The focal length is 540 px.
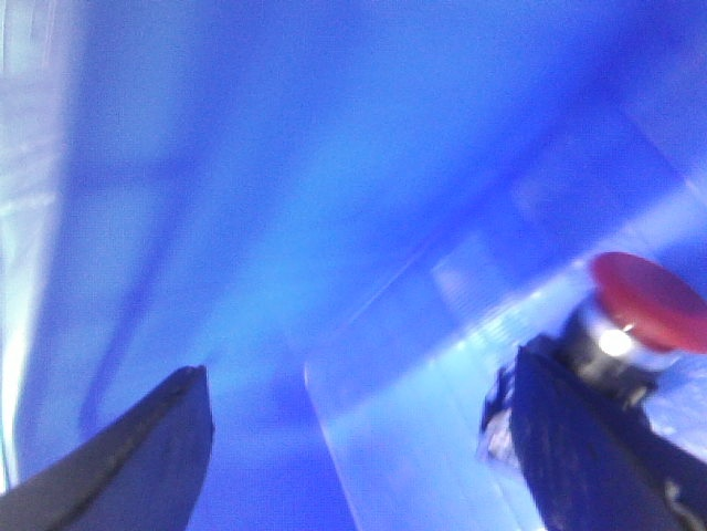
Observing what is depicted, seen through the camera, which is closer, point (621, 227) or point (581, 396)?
point (581, 396)

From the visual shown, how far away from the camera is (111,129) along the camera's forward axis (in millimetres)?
115

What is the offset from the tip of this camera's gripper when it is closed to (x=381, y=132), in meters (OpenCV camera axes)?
(0.006, -0.066, 0.037)

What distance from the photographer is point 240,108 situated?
123mm

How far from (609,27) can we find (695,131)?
4.6 centimetres

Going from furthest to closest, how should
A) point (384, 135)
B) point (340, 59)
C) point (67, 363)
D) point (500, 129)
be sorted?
point (67, 363), point (500, 129), point (384, 135), point (340, 59)

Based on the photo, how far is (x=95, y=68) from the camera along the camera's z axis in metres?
0.10

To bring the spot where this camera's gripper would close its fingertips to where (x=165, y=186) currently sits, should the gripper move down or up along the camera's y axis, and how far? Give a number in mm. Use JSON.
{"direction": "up", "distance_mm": 49}

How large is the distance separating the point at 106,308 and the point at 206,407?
87 mm

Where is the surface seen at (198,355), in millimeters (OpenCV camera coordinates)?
(-72, 49, 260)

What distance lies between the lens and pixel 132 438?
3.33 inches

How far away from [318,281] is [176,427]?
0.460ft

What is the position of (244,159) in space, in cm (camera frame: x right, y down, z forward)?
(-2.7, -2.4, 14.0)

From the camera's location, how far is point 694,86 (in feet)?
0.55

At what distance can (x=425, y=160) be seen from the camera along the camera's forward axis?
0.584ft

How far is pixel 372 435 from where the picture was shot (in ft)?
0.99

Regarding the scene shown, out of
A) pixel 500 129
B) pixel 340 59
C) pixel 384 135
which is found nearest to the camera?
pixel 340 59

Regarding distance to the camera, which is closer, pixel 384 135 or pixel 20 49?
pixel 20 49

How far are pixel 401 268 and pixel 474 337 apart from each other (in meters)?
0.05

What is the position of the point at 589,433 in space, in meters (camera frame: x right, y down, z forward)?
(0.036, 0.027, 0.084)

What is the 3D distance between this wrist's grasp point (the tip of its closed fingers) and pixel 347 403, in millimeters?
208

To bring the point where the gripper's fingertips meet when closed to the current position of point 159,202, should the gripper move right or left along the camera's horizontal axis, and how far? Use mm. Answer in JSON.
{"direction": "left", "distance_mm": 53}

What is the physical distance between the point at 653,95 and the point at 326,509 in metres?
0.26

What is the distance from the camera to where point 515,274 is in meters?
0.23

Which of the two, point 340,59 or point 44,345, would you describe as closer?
point 340,59

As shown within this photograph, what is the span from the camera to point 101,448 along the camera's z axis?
0.08 metres

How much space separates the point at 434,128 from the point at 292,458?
227 mm
